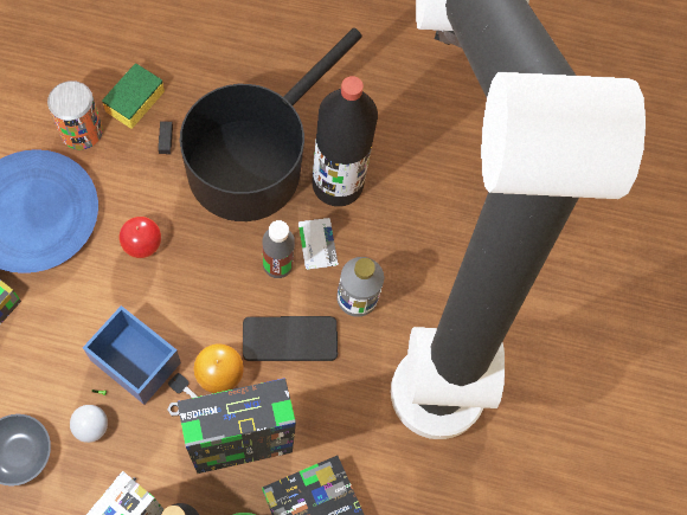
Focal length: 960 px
Q1. How far away from the viewer does the phone seen at (289, 339) sit? (in meters)
A1. 1.53 m.

Q2. How far away from the viewer does the spot at (575, 217) sit? (in meters)
A2. 1.65 m.

Q3. How far away from the viewer does the box seen at (238, 425) sit? (in meters)
A3. 1.26 m.

Q4. How far away from the viewer does the spot at (560, 23) sit? (in meters)
A4. 1.80 m.

Q5. How far away from the viewer does the bottle seen at (360, 287) sit? (in meters)
A5. 1.46 m.

